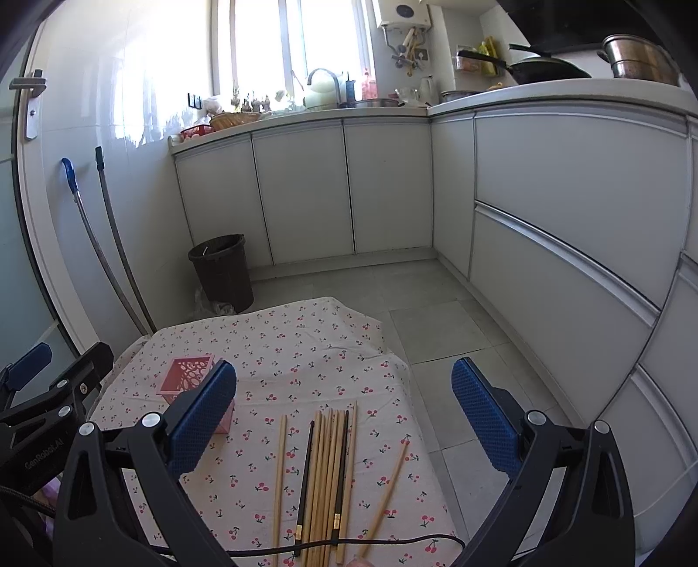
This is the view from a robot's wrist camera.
Check whether the distance from the camera to point column 184, row 400 exceeds 5 cm.
yes

How far from the camera would you say point column 265, row 260 is?
about 128.4 cm

Of point column 507, row 271 and point column 269, row 63, which is a longer way from the camera?
point column 269, row 63

Is point column 187, row 99 more distant from the camera than 58 cm?
yes

Compute the norm of the vector from point column 265, row 260 to point column 269, row 63.
about 138.6 cm

Estimate the distance from the camera to point column 334, row 272.
about 135.0 cm

Quick one: depth of point column 383, row 316?
about 100.4 cm

